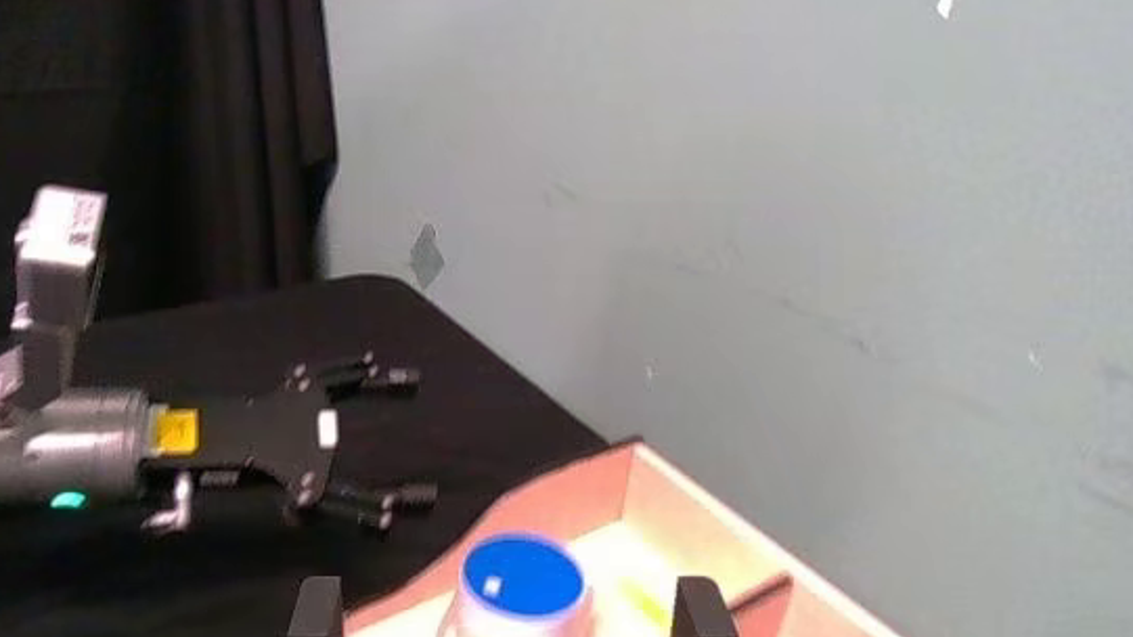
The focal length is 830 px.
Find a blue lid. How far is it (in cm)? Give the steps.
Pixel: (524, 573)
Edge pixels: (463, 576), (581, 576)
Size in the image = 581 - 463 = 118 px
Real size ≈ 5.0 cm
Distance from the camera = focal length · real size / size in the image = 830 · 5.0 / 118 = 35.2 cm
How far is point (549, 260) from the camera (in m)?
0.71
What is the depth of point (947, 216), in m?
0.42
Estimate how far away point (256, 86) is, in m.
0.96
